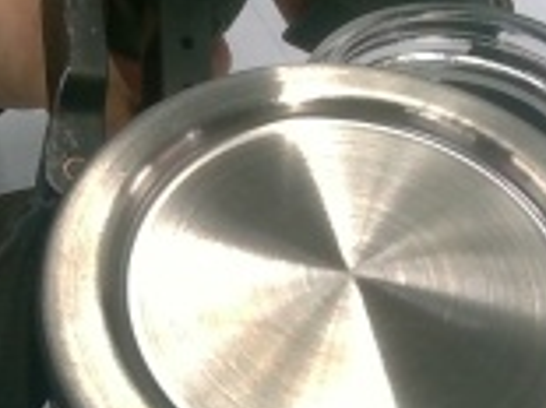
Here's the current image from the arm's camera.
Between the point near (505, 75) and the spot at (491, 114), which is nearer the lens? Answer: The spot at (491, 114)
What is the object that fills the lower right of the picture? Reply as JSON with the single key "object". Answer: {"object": "round brushed-metal lid or dish"}
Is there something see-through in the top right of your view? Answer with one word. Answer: Yes
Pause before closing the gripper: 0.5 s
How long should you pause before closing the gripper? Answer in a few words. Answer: 0.5 s
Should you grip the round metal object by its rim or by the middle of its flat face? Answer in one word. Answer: Rim
